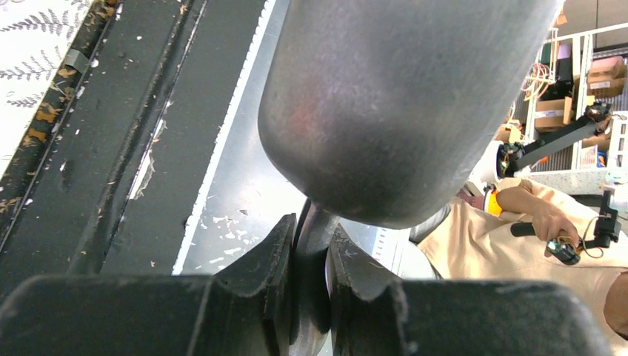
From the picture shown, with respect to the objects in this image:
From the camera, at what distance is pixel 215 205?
0.330 meters

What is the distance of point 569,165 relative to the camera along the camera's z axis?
2.716 meters

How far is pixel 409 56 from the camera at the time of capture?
6.5 cm

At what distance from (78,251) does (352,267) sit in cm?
25.5

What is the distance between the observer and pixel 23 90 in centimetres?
21.9

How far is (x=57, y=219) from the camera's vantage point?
236 millimetres

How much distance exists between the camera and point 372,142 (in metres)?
0.072

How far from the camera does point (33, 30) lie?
0.222 m

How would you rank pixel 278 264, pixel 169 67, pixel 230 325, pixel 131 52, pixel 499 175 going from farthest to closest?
pixel 499 175
pixel 169 67
pixel 131 52
pixel 278 264
pixel 230 325

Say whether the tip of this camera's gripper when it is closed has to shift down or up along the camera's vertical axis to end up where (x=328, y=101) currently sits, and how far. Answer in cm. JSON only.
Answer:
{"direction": "up", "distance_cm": 3.7}

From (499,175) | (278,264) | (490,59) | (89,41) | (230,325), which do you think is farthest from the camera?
(499,175)

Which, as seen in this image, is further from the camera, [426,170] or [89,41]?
[89,41]

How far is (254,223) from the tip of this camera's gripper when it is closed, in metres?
0.231

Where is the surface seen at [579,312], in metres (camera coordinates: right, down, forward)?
(0.026, 0.013, 0.031)

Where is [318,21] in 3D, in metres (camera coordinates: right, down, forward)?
(0.001, -0.035, 0.070)

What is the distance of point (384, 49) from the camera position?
6.6cm

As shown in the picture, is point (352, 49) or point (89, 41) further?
point (89, 41)

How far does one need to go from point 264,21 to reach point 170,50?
4.77 inches

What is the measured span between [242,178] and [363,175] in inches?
11.51

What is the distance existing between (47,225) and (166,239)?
8.8cm

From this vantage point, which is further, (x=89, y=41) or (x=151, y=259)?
(x=151, y=259)

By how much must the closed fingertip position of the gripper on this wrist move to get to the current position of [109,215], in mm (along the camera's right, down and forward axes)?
(-167, 9, 110)

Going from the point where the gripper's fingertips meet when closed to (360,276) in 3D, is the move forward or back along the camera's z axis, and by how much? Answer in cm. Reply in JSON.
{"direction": "back", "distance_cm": 7.1}

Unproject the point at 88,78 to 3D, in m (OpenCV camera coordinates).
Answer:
(-0.177, -0.080, 0.246)

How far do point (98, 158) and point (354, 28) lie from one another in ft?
0.854

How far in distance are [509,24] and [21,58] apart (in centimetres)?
29.2

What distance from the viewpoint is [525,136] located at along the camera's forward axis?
3094 millimetres
